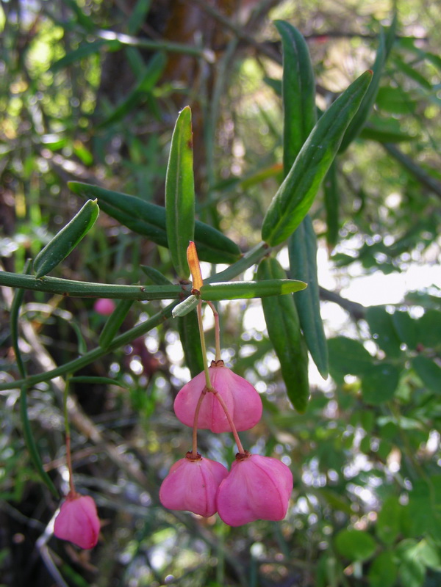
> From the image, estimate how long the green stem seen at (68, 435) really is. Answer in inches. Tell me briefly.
Roughly 0.7 inches at its longest.
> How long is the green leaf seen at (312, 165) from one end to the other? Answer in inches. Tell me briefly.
close to 1.1 inches
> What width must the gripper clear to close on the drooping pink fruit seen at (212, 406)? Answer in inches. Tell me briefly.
Around 0.5 inches, I'd say.
